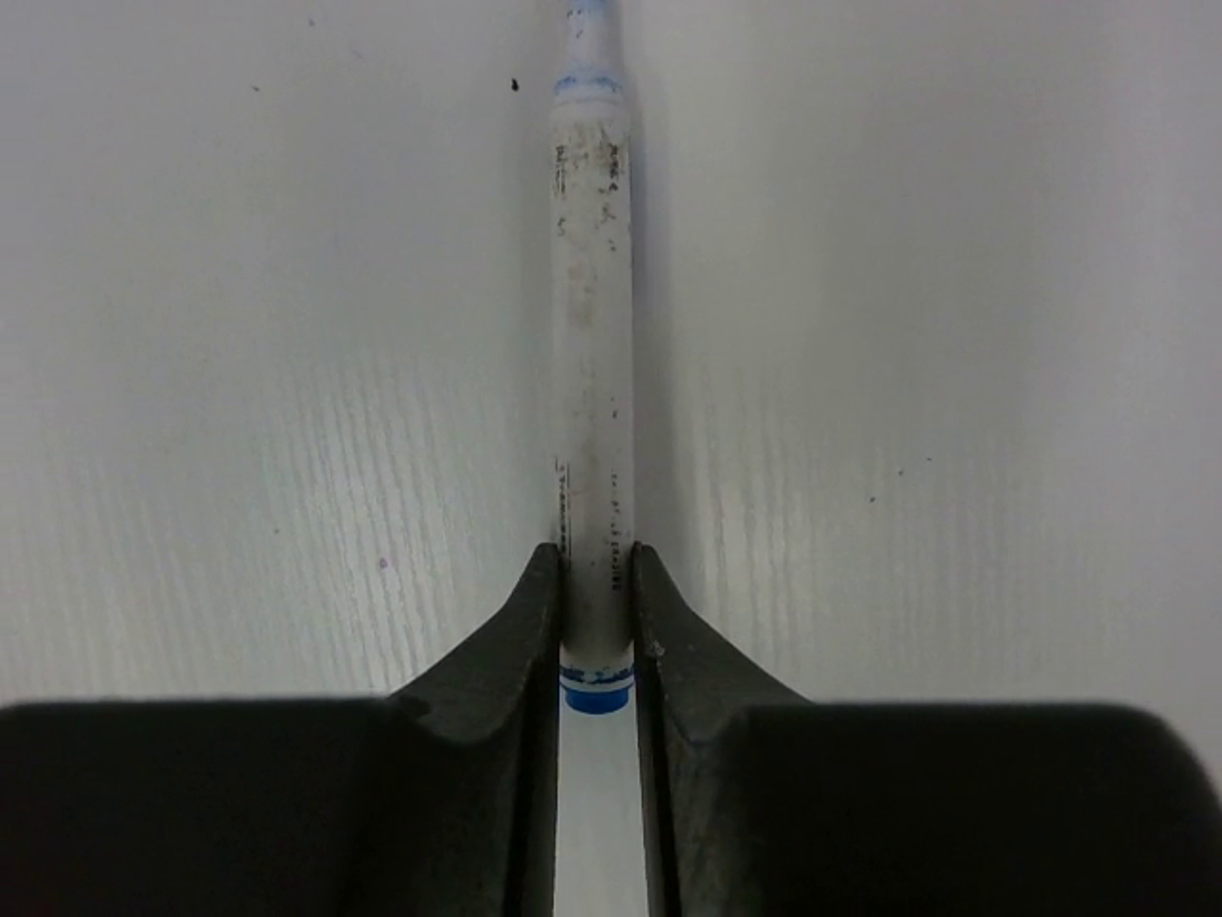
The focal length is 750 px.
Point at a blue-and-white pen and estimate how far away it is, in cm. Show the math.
Position in the image: (592, 237)
Endpoints: (555, 356), (631, 355)
Apparent size = √((631 − 555)² + (356 − 355)²) = 76 px
Physical size ≈ 1.4 cm
Depth = focal length × physical size / apparent size = 750 × 1.4 / 76 = 13.8 cm
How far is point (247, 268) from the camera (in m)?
0.146
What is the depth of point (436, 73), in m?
0.141
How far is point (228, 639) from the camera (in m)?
0.157
